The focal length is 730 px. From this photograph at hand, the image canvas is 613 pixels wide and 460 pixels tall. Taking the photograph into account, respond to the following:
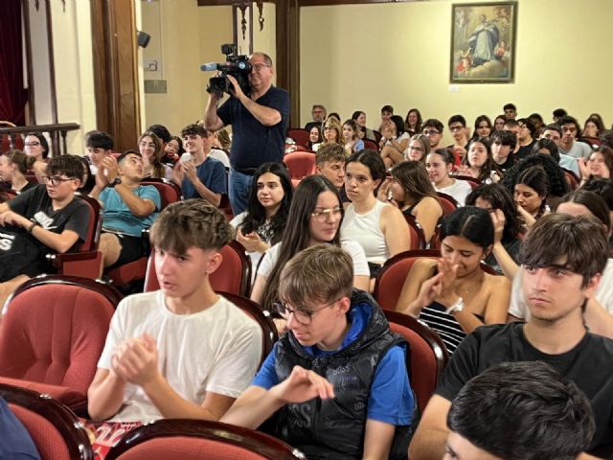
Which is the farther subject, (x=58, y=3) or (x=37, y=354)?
(x=58, y=3)

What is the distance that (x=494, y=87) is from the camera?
478 inches

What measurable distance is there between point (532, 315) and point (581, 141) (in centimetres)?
768

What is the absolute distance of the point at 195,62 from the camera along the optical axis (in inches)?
457

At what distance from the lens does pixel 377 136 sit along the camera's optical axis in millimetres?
11047

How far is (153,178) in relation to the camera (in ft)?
17.2

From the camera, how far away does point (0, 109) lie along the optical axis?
9.47m

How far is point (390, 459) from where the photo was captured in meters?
1.85

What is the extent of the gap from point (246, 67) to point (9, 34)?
5.74m

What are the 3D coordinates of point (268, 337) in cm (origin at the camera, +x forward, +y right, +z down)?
(214, -11, 32)

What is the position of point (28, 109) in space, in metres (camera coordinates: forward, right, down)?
(9.30, -3.53, -1.53)

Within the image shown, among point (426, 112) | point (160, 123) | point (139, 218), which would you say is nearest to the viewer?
point (139, 218)

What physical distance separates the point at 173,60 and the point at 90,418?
9174 mm

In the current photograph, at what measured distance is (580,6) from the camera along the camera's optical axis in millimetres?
11609

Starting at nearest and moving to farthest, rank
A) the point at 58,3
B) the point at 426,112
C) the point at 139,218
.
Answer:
1. the point at 139,218
2. the point at 58,3
3. the point at 426,112

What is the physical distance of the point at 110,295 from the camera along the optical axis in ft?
8.21

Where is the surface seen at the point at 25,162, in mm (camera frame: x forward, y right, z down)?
(5000, -1917, -460)

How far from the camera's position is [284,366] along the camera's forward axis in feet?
6.13

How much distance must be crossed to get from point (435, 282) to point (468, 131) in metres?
8.96

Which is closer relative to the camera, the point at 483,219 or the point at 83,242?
the point at 483,219

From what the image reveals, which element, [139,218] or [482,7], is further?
[482,7]

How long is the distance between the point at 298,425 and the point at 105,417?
0.58 m

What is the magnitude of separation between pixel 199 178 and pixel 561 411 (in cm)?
440
